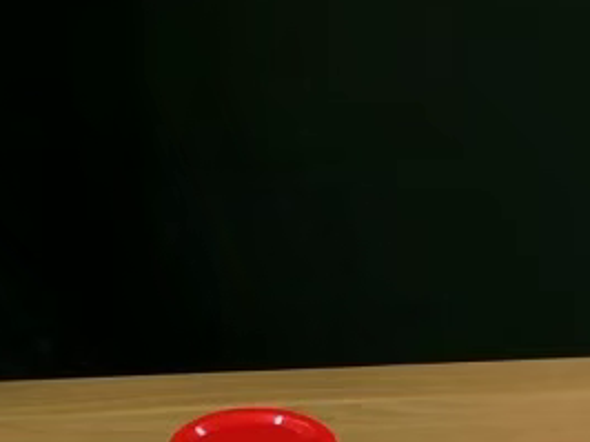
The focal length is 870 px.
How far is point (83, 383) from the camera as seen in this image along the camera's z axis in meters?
0.621

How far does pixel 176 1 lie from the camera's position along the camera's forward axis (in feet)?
2.515

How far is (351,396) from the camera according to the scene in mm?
598

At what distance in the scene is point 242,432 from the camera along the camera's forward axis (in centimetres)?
31.4

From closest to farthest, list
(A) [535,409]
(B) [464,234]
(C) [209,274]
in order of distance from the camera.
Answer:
(A) [535,409] → (C) [209,274] → (B) [464,234]

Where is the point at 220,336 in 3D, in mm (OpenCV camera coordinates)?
(-73, 115, 840)

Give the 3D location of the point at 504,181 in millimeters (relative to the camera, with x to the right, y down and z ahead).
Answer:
(206, -37, 877)

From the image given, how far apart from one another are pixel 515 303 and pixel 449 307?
0.073 metres

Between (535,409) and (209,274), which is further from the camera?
(209,274)

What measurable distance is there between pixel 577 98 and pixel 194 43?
14.85 inches

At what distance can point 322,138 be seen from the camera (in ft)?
2.713

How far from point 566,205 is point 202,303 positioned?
38.1cm

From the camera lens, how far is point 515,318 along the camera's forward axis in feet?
3.010

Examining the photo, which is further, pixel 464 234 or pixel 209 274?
pixel 464 234

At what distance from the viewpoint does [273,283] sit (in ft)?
2.775

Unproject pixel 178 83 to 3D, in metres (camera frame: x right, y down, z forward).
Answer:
(-0.104, -0.120, 0.780)

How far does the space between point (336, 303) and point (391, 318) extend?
0.206 ft

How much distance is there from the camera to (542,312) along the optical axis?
0.922 metres

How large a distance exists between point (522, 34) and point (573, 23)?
0.051 m

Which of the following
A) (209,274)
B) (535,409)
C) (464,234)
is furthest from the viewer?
(464,234)

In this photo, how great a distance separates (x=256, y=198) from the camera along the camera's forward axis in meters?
0.821

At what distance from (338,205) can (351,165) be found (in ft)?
0.131
